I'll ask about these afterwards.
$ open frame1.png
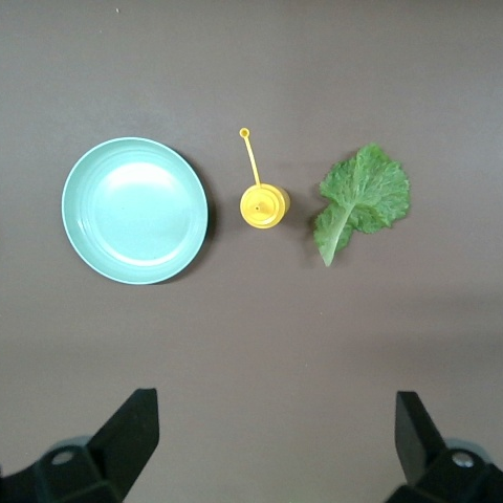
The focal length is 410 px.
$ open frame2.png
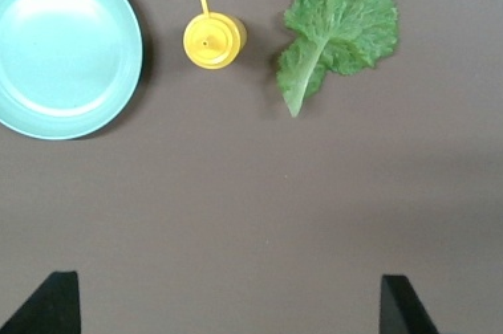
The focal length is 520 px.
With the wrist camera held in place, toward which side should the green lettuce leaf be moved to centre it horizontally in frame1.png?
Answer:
left
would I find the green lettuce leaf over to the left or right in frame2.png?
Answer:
right
